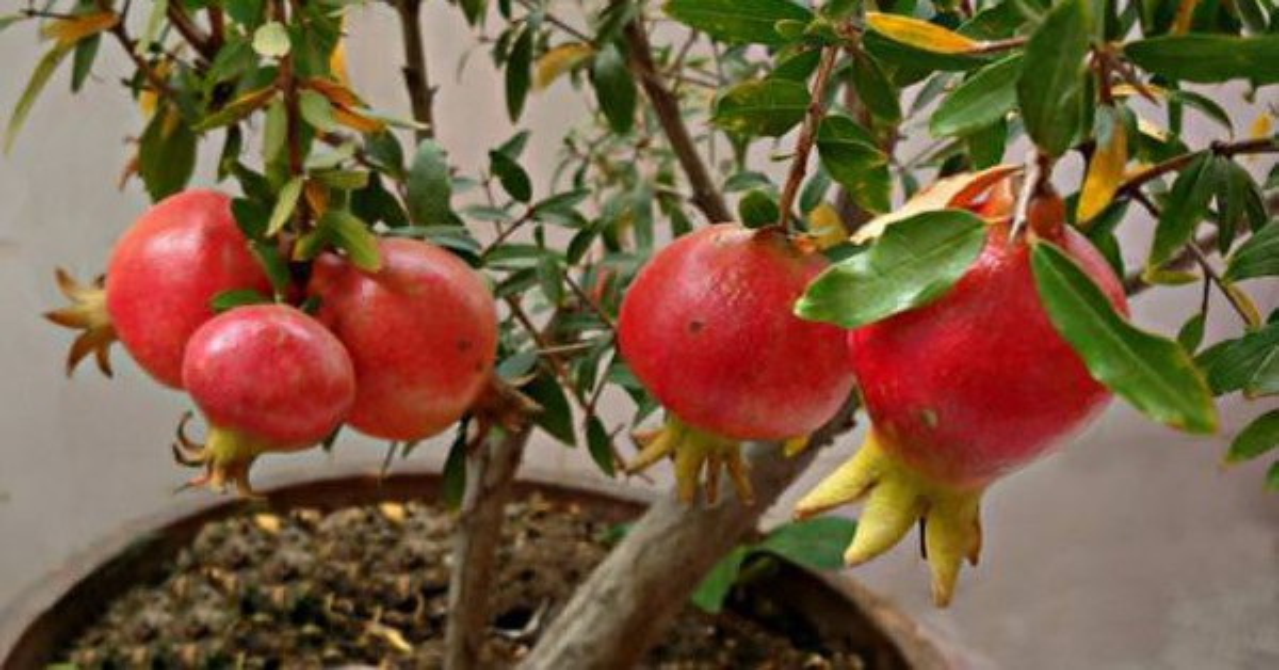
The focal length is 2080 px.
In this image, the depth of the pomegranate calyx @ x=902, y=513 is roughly 44.1 centimetres.
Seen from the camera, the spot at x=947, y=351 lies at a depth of 40.5 centimetres.
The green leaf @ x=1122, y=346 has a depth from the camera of 38.8 centimetres.
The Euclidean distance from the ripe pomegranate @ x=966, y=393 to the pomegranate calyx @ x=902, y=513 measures 4.6 centimetres.
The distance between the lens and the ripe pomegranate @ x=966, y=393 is 40.4 centimetres.
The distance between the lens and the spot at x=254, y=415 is 49.4 centimetres.
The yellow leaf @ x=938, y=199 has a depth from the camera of 45.0 centimetres.
